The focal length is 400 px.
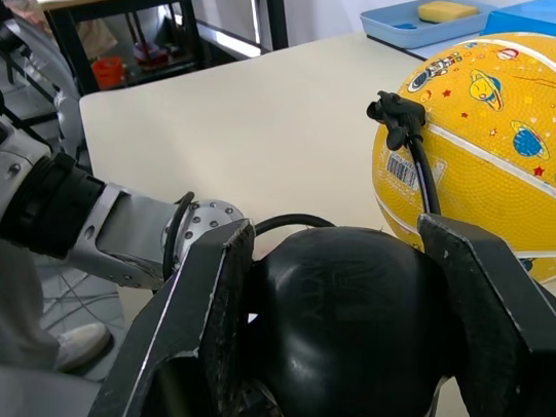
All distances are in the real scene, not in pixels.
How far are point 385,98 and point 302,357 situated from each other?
181 mm

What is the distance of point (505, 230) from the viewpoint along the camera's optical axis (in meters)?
0.215

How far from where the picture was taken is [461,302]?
74 mm

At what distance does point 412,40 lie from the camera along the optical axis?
0.695 meters

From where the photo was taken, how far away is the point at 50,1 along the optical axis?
114.8 cm

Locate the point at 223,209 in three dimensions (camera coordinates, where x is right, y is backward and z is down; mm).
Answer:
(-37, -274, 0)

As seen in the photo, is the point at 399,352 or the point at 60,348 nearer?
the point at 399,352

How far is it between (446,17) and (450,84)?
2.105 ft

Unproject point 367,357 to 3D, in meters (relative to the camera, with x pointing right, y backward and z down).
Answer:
(0.015, -0.068, 0.025)

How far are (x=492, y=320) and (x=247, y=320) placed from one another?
4.7 cm

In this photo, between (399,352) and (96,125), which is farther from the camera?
(96,125)

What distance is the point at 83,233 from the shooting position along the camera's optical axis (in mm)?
252

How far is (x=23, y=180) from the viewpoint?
242 millimetres

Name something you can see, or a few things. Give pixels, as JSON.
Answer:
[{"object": "needle", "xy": [399, 113]}]

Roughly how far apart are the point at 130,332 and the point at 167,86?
70.9 centimetres

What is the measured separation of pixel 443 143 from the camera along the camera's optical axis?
0.221m

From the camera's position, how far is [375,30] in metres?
0.755

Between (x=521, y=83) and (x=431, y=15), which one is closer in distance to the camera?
(x=521, y=83)
